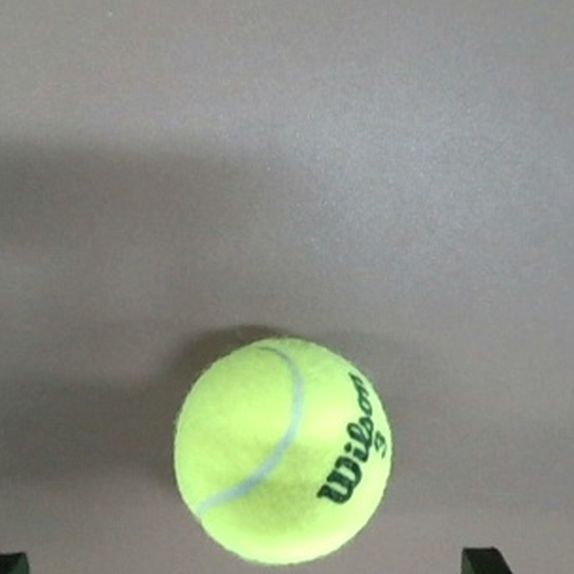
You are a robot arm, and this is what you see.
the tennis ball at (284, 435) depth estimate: 20.6 cm
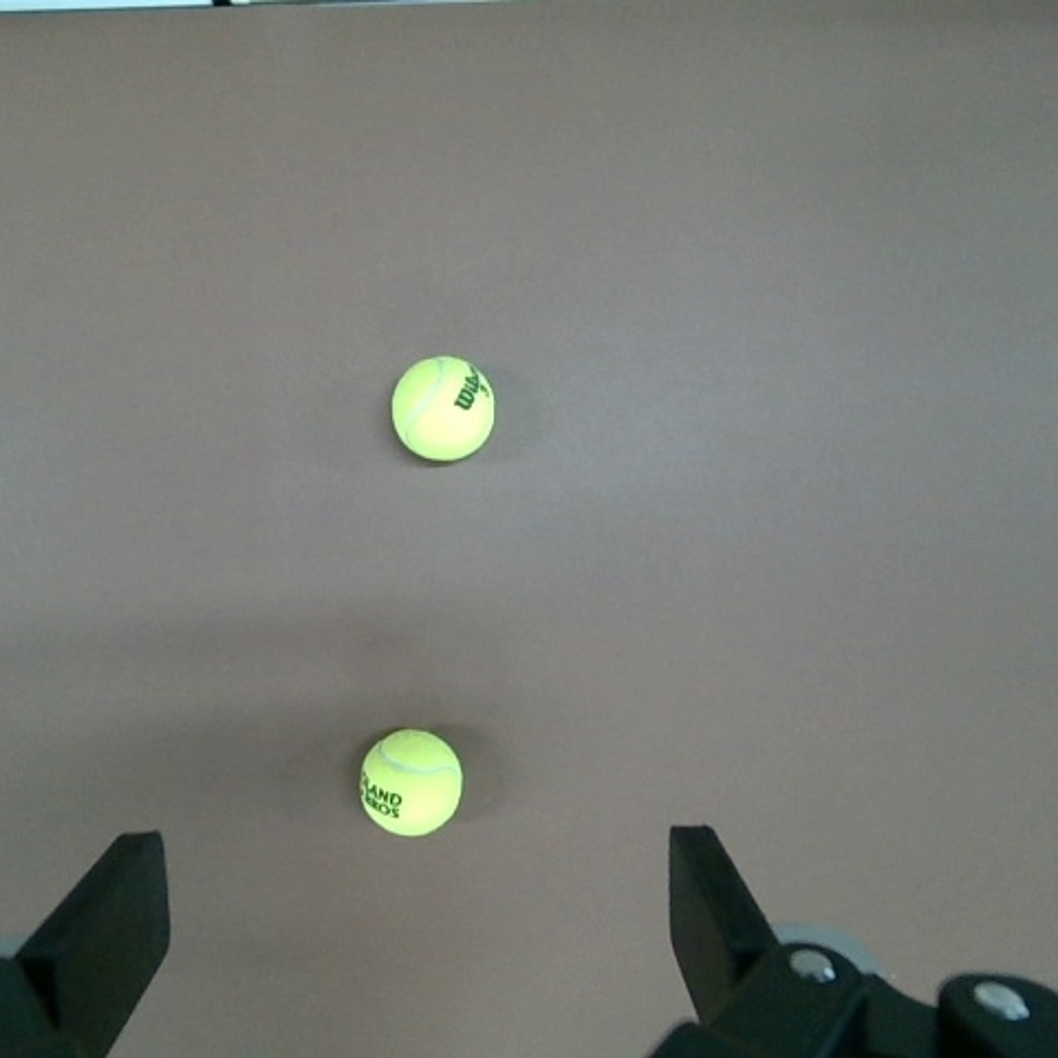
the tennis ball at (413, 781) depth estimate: 54.3 cm
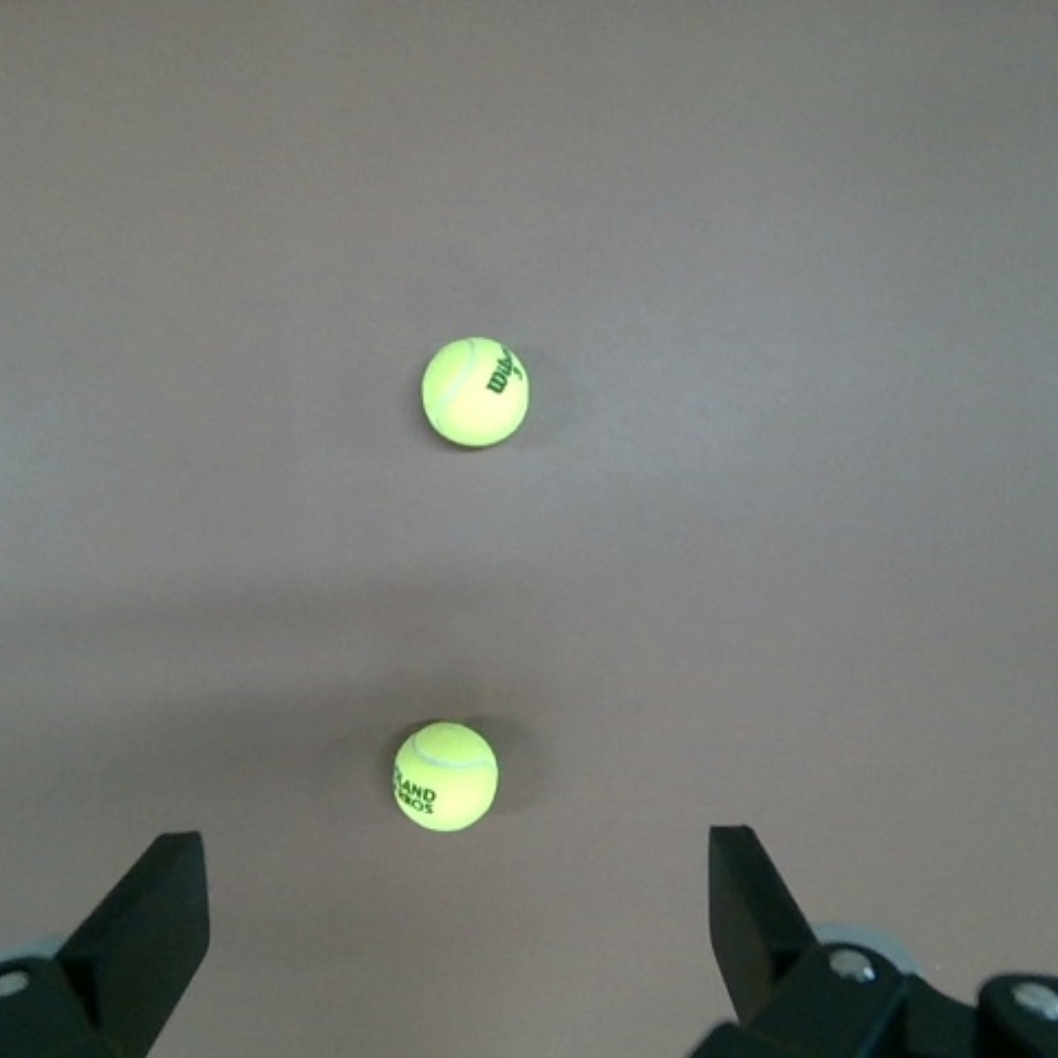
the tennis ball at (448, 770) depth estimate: 53.0 cm
